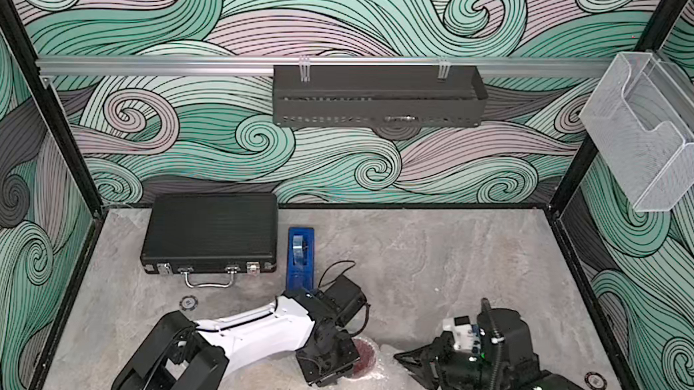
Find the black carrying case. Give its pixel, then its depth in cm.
(241, 237), 110.1 cm
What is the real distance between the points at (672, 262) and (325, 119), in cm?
71.9
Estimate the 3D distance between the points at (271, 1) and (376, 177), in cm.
49.3
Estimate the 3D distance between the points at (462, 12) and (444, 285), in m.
0.55
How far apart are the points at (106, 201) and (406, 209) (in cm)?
78.3
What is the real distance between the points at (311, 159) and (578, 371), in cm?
72.0
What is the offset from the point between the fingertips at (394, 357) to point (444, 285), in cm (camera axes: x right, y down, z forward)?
16.0, -9.9, 26.6
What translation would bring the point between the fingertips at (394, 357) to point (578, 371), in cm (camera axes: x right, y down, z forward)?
37.9, 5.5, 12.5
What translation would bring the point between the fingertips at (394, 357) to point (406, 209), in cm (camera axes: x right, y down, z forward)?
11.2, -28.1, 43.3
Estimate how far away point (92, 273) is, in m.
1.11
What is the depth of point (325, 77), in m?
0.97
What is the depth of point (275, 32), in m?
0.95
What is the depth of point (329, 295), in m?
0.76
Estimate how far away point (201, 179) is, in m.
1.24
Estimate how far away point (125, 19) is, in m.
0.93
